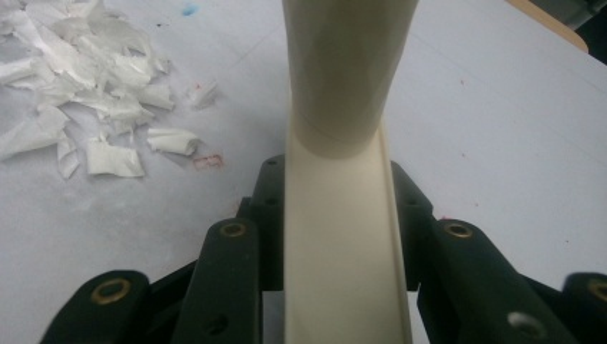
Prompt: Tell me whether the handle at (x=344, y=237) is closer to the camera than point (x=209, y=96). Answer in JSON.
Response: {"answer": true}

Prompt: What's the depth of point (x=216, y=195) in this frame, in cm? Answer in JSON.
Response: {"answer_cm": 14.9}

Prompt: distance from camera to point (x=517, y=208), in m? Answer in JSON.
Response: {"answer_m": 0.206}

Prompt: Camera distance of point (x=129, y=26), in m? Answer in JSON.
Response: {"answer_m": 0.176}

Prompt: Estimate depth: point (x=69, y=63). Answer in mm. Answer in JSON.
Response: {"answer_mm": 155}

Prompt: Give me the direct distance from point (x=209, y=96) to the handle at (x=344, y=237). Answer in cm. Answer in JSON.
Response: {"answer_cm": 12.7}

